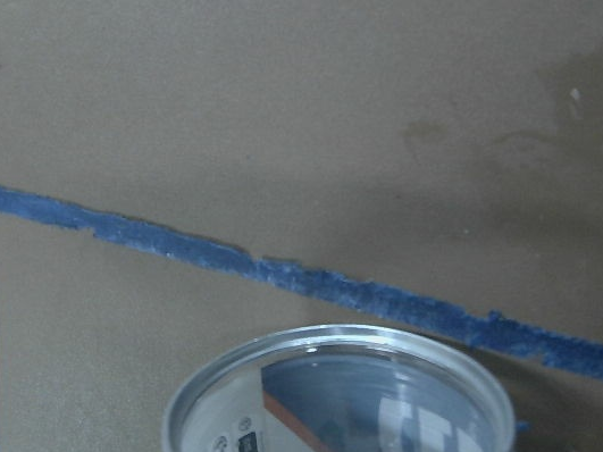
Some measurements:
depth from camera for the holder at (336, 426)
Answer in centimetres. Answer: About 15.2 cm.
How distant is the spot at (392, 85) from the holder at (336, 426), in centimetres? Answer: About 9.5 cm.
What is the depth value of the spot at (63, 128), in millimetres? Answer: About 165 mm.
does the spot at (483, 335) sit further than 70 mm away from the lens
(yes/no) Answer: Yes.
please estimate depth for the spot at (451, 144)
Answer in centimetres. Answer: About 13.4 cm.
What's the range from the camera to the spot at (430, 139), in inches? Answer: About 5.3 in.
